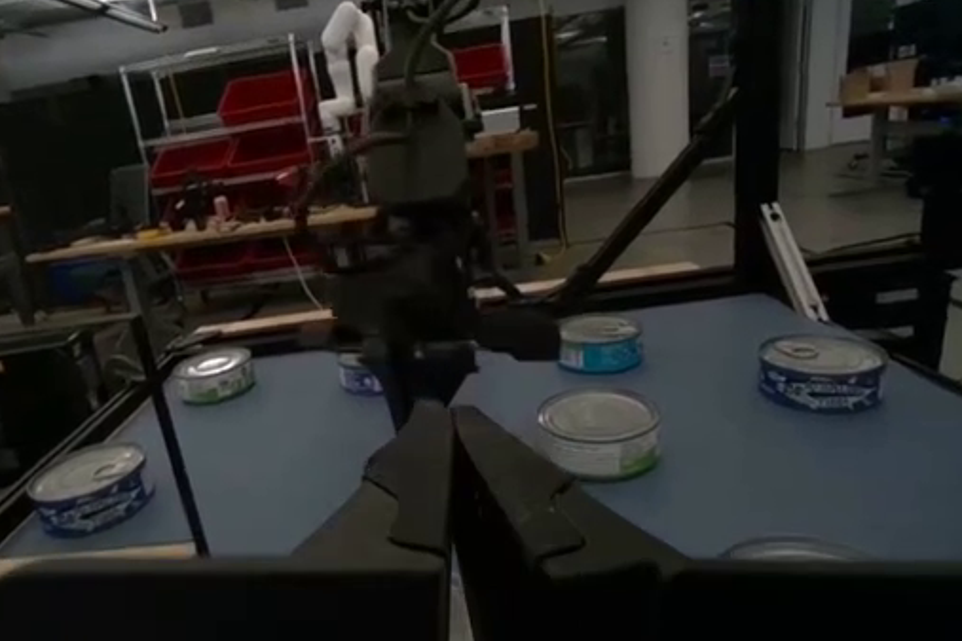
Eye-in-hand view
Which way should the end effector shift to line up with the tin seen at (x=598, y=425), left or right?
a. left
b. right
-> b. right
would 390 mm of forward travel leave the gripper short of the tin seen at (x=598, y=425)
a. No
b. Yes
-> a. No
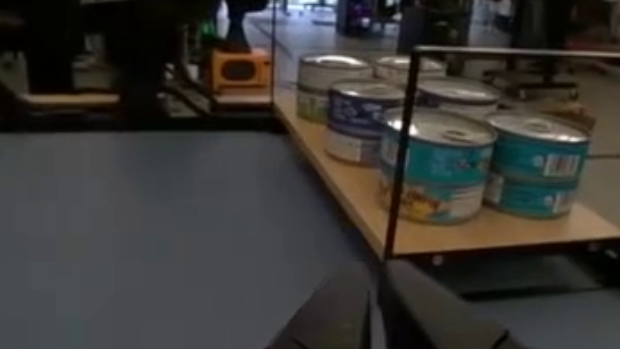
Which way should the end effector shift to line up with the blue-labelled tin seen at (x=540, y=144), left or right?
a. left
b. right
-> b. right
would 500 mm of forward travel leave the gripper short of the blue-labelled tin seen at (x=540, y=144)
a. Yes
b. No
-> b. No
